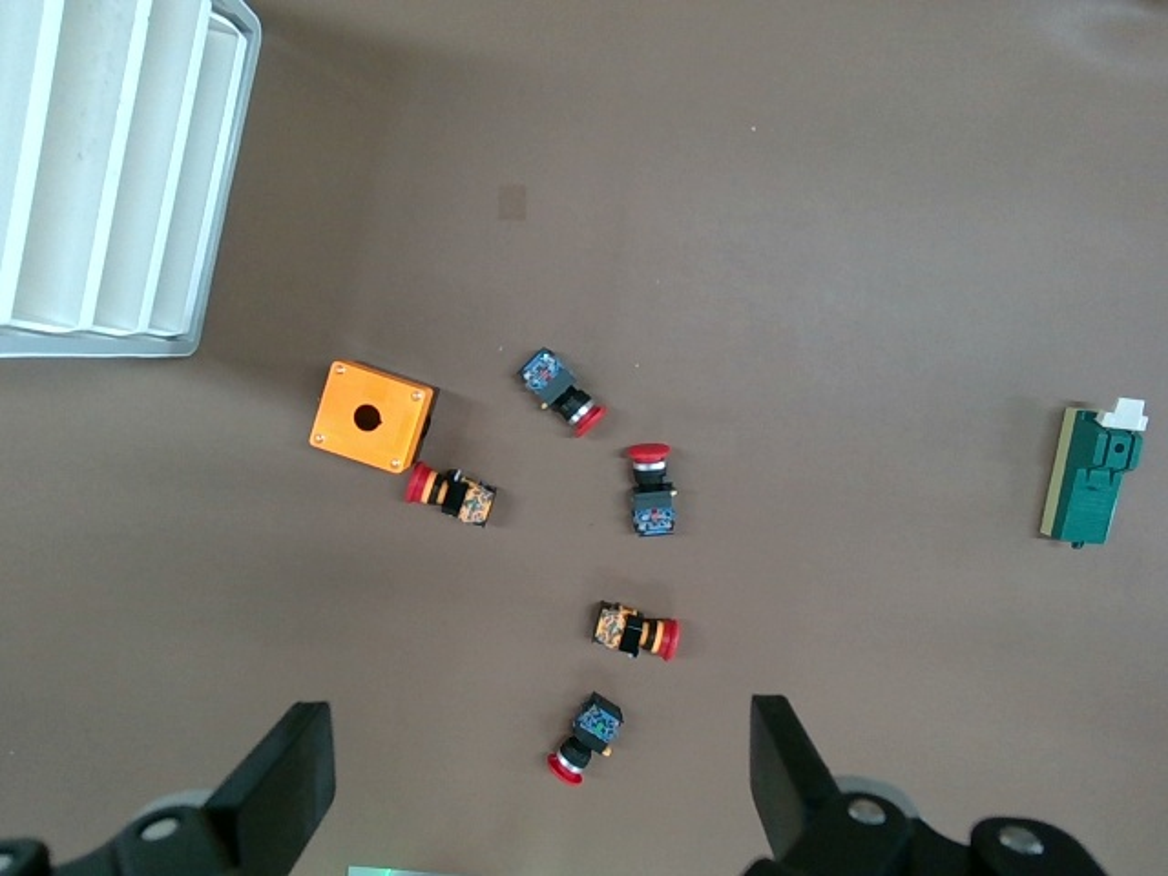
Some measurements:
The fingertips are 0.47 m off the table.
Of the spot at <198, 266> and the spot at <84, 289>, the spot at <198, 266> is lower.
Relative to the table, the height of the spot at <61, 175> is 0.17 m.
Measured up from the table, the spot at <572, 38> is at 0.00 m.
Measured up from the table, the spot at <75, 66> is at 0.18 m.
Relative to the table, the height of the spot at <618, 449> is 0.00 m.
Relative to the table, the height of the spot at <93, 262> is 0.15 m.
